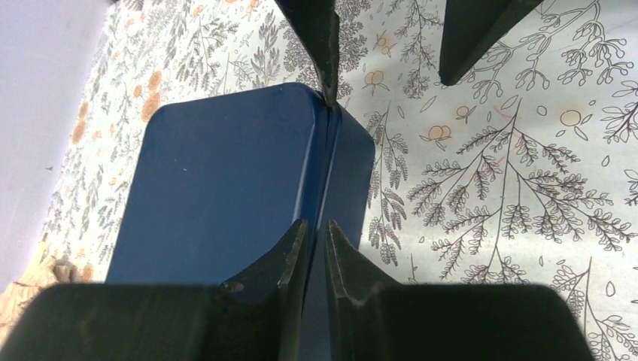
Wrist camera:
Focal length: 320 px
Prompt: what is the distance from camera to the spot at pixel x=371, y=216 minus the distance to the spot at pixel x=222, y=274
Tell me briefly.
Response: Something like 0.029 metres.

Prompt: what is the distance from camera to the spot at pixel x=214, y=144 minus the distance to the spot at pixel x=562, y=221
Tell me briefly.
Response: Something like 0.056 metres.

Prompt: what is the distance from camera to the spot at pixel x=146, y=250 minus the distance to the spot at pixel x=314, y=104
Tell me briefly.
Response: Something like 0.060 metres.

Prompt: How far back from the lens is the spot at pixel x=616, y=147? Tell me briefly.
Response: About 0.157 metres.

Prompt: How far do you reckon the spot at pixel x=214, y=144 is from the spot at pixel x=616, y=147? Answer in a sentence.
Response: I'd say 0.224 metres.

